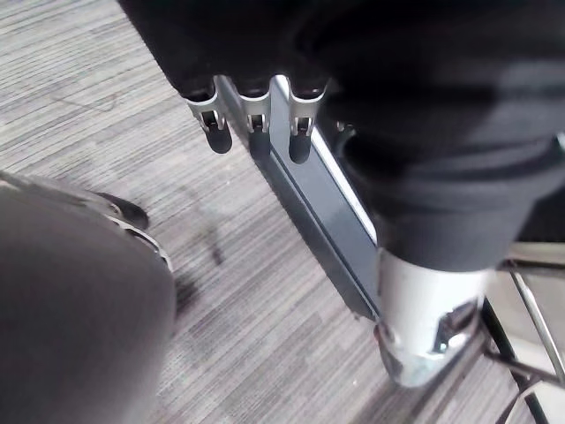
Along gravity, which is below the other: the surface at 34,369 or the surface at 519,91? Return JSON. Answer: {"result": "surface at 34,369"}
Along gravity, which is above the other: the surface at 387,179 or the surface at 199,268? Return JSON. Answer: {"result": "surface at 387,179"}
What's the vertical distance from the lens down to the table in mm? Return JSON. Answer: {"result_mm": 604}
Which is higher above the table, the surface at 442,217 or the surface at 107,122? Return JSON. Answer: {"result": "surface at 442,217"}
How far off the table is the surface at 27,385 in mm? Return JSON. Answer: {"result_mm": 477}
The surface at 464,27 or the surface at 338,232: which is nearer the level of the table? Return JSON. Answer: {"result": "surface at 338,232"}
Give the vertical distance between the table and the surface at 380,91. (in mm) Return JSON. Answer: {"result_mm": 558}
